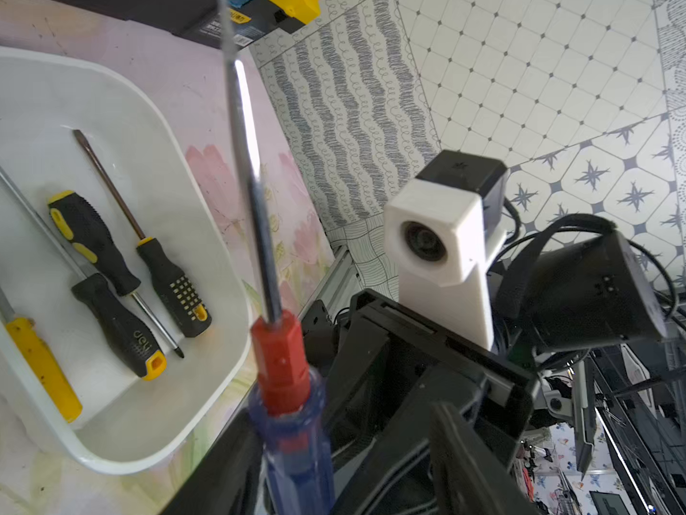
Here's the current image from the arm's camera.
Because of the handle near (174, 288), which side of the frame is the risky lane, left or right? Answer: left
Once the photo is flipped left to right, which side of the frame holds the handle, right or left? Answer: right
